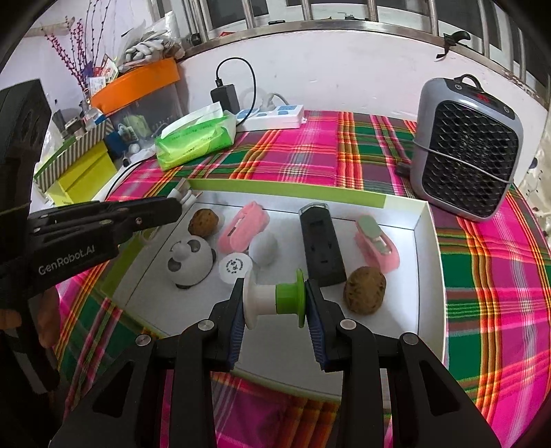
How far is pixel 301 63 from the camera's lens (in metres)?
0.359

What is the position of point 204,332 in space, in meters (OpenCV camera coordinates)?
(-0.027, 0.039, 0.073)

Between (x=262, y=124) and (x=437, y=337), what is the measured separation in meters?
0.388

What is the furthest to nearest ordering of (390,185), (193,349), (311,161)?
(311,161) > (390,185) > (193,349)

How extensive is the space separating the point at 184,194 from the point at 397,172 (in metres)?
0.236

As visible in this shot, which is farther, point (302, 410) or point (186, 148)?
point (186, 148)

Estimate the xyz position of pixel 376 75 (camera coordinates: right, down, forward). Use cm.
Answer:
(21.7, -32.9, 31.9)

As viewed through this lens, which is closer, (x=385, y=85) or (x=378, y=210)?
(x=378, y=210)

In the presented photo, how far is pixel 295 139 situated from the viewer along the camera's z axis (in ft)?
1.027

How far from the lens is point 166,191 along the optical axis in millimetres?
270

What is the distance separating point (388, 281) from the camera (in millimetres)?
138

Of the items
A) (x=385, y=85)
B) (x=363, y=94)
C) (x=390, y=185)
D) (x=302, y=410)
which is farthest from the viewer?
(x=363, y=94)

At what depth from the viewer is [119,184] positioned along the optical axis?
333mm

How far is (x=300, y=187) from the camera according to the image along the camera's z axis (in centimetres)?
17.4

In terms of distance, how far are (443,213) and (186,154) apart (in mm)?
355

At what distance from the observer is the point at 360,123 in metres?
0.341

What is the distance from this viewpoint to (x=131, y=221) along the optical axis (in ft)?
0.357

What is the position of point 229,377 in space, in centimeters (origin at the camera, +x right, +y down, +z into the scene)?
(-2.9, 9.6, 11.3)

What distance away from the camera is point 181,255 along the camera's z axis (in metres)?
0.158

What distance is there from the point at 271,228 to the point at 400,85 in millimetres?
427

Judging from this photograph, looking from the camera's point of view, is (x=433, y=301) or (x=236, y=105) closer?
(x=433, y=301)

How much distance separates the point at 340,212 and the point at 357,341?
128 mm

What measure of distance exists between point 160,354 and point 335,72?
0.516m
